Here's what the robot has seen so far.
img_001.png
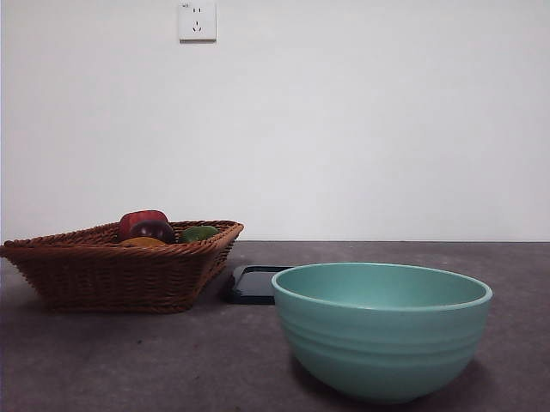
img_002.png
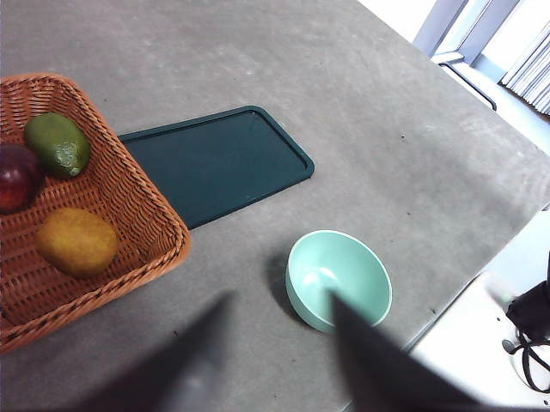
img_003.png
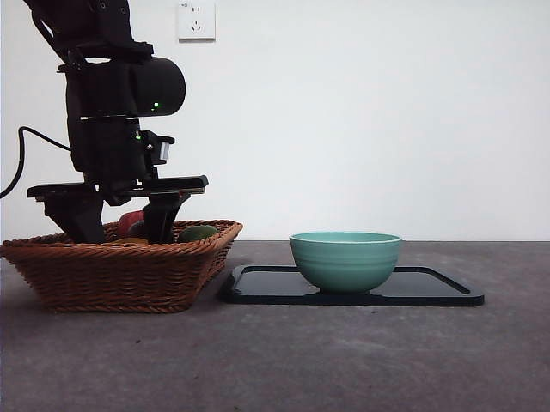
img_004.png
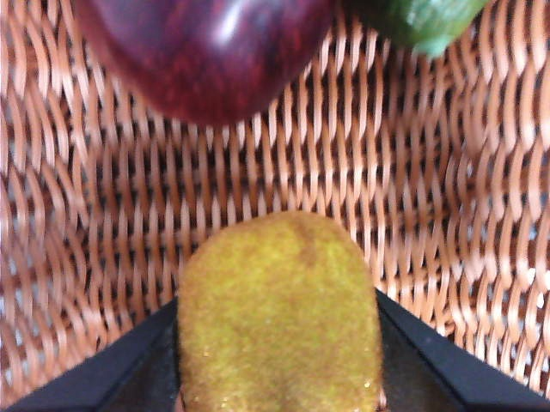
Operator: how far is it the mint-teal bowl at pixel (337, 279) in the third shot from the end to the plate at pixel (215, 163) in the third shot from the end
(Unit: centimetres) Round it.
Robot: 23
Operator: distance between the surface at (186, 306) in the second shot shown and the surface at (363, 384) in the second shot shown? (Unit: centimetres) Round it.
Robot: 34
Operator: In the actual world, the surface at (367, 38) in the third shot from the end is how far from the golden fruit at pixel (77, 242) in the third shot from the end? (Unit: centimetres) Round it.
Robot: 86
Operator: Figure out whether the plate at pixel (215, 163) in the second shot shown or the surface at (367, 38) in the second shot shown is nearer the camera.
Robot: plate at pixel (215, 163) in the second shot shown
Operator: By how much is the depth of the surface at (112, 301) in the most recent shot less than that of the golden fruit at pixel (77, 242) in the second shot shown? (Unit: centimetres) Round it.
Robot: 21
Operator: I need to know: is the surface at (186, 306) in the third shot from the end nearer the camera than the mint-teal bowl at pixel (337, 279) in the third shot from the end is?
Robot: yes
